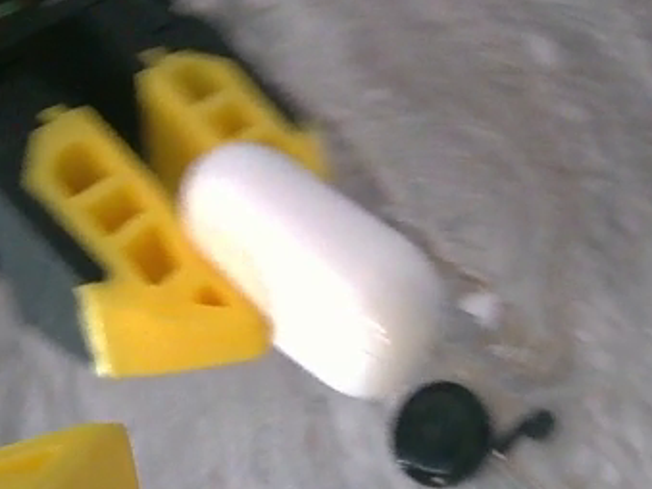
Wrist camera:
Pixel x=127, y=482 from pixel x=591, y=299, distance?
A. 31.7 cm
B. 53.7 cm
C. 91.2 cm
A

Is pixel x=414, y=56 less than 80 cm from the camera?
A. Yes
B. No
A

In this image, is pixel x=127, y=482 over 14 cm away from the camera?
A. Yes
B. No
B

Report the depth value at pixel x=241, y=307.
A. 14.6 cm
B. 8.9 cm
A

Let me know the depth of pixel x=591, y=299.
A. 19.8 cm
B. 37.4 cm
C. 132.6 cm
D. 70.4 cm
B

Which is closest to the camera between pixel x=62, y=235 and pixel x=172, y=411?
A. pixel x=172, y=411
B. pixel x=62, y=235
B

